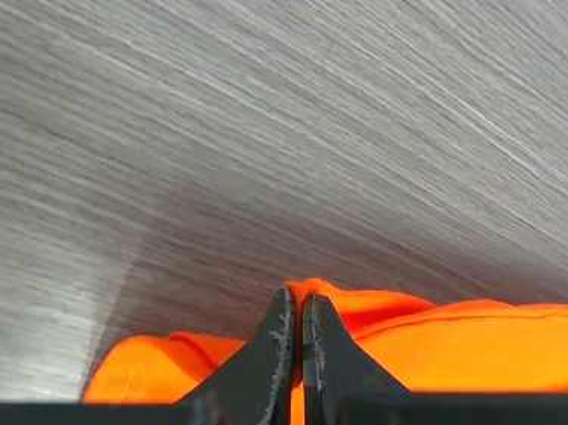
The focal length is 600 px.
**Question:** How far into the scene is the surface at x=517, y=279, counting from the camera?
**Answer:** 290 mm

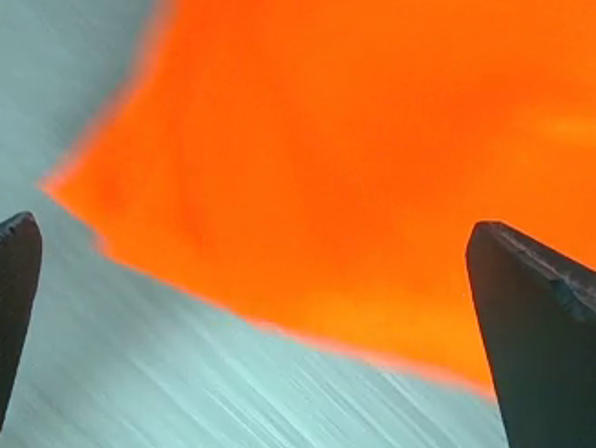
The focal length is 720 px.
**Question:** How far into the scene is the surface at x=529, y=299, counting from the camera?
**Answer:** 121 mm

